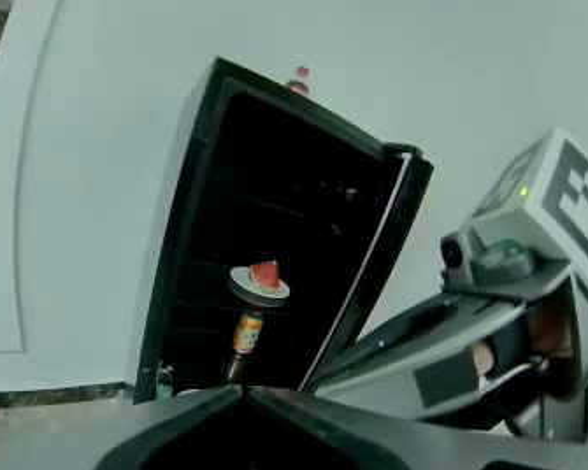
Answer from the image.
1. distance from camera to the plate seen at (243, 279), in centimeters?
58.2 cm
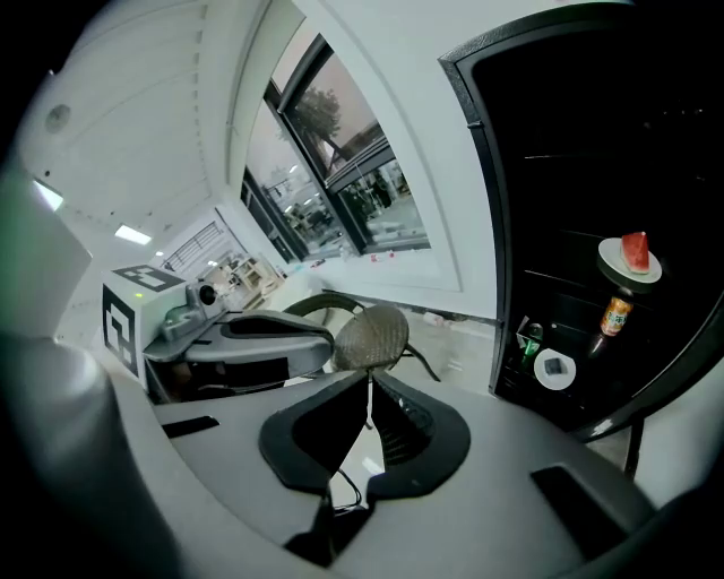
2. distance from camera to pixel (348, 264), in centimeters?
160.0 cm
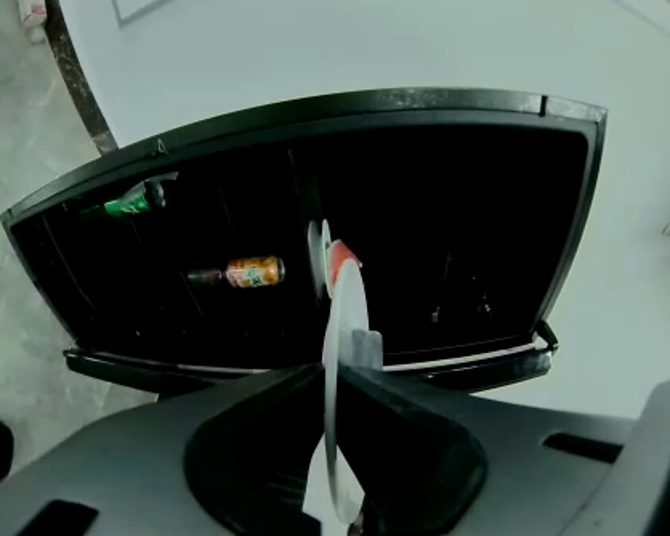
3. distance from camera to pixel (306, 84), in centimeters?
41.6 cm
